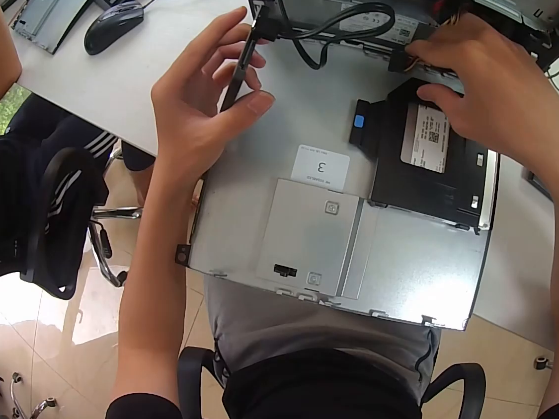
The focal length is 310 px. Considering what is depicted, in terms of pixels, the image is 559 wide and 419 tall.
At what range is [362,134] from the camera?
0.269 metres

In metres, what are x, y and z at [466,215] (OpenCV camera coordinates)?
(0.171, 0.005, 0.243)

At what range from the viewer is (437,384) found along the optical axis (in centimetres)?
53.2

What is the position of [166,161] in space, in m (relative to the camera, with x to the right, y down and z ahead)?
(-0.095, -0.040, 0.243)

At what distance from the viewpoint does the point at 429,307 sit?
0.848 feet

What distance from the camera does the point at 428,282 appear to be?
0.262 m

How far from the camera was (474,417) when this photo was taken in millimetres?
373

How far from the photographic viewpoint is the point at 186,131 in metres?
0.218

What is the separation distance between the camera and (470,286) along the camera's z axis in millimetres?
256

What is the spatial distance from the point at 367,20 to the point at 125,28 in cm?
33.0

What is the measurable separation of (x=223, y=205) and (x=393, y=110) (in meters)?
0.185

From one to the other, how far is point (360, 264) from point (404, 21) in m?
0.240

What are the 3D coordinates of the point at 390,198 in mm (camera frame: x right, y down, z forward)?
(96, -10, 254)

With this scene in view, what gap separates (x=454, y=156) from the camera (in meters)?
0.250

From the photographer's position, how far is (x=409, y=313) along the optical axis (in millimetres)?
260
